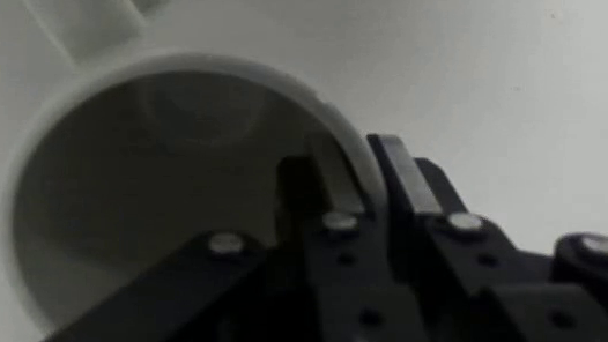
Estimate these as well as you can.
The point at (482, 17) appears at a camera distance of 15 in.
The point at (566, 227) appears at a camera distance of 17 in.
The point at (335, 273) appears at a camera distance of 5 in.
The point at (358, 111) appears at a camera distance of 15 in.
